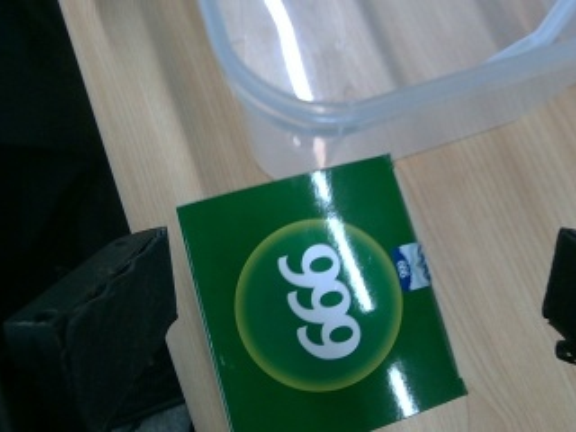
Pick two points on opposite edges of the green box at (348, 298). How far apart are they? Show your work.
True size ~ 7.3 cm
Edges: (208, 334), (428, 278)
Apparent size = sqrt((428 - 208)**2 + (334 - 278)**2) = 227 px
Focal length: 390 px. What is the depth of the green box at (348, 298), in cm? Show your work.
Distance from the camera = focal length * true size / apparent size = 390 * 7.3 / 227 = 12.5 cm
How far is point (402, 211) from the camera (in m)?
0.135
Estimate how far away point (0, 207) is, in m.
0.213
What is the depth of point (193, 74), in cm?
21.3
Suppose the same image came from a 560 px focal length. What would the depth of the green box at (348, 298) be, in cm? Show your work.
Distance from the camera = focal length * true size / apparent size = 560 * 7.3 / 227 = 18.0 cm
